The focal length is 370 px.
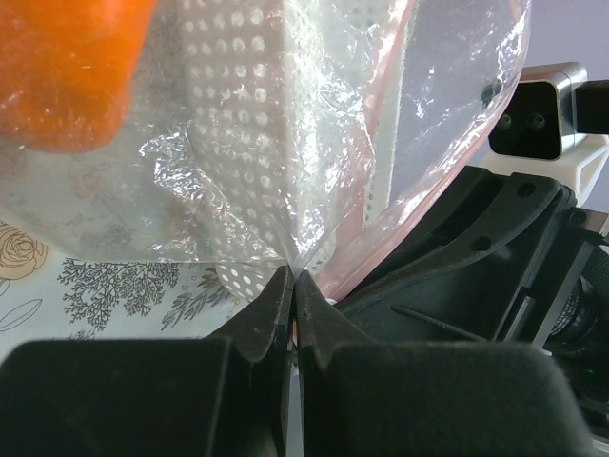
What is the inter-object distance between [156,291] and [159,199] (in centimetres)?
6.5

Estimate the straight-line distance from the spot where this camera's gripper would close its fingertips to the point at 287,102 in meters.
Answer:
0.073

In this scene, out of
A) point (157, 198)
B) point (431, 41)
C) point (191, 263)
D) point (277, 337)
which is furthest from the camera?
point (191, 263)

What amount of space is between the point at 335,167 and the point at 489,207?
7.3cm

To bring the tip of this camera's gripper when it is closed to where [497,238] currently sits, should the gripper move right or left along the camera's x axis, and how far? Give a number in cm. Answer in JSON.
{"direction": "right", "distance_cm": 8.6}

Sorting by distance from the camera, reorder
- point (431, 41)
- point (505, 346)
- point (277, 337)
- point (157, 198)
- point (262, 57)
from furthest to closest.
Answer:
point (157, 198)
point (431, 41)
point (262, 57)
point (277, 337)
point (505, 346)

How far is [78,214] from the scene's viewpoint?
184 millimetres

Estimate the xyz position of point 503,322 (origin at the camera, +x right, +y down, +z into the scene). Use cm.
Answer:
(9.2, 4.0, 16.4)

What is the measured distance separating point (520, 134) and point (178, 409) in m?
0.219

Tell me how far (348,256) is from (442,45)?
11.3cm

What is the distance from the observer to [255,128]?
17.4 centimetres

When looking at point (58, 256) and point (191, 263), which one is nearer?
point (58, 256)

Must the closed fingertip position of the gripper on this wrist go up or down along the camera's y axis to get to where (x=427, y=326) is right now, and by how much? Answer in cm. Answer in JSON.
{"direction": "down", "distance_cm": 2.3}

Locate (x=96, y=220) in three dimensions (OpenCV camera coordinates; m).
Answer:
(-0.104, -0.006, 0.193)

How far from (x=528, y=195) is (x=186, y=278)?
216 mm

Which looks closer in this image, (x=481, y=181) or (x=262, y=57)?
(x=262, y=57)

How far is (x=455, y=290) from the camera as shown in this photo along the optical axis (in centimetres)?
16.6

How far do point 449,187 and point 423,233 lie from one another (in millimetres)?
34

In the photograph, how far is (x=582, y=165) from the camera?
0.177 meters

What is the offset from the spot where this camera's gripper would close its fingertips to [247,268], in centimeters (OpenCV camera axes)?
(-3.2, 0.7, 10.3)

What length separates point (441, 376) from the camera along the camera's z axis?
0.105ft

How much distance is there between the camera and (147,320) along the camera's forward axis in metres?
0.241

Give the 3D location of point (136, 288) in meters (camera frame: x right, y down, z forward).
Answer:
(-0.098, 0.034, 0.227)

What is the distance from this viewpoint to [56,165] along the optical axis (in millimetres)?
169

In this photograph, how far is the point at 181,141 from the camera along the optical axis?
0.678ft

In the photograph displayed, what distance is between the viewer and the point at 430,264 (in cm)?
15.7

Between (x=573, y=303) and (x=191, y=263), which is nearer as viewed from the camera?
(x=573, y=303)
